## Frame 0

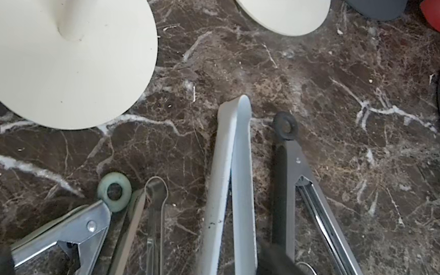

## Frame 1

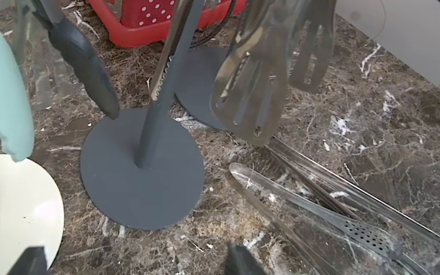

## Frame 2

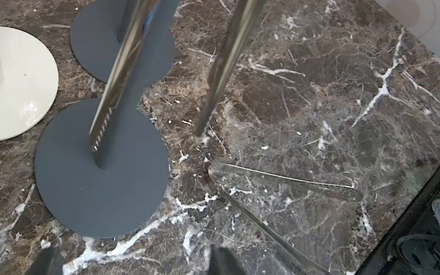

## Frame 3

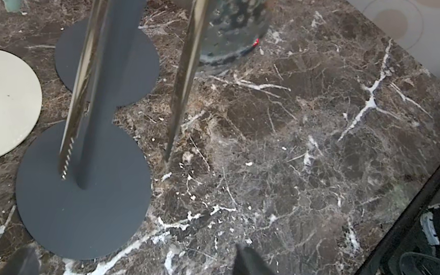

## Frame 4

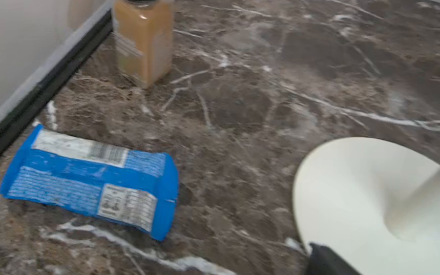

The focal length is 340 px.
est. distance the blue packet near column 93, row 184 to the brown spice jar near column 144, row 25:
12.4 centimetres.
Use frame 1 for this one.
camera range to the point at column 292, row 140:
47.6 centimetres.
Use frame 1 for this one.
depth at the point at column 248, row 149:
44.8 centimetres.
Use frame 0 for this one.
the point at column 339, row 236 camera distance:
31.7 centimetres.
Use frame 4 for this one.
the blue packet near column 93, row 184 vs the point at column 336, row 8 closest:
The blue packet near column 93, row 184.
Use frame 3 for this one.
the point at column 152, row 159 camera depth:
39.6 centimetres.
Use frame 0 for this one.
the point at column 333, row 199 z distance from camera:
34.8 centimetres.
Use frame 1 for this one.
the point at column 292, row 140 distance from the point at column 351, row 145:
8.0 centimetres.
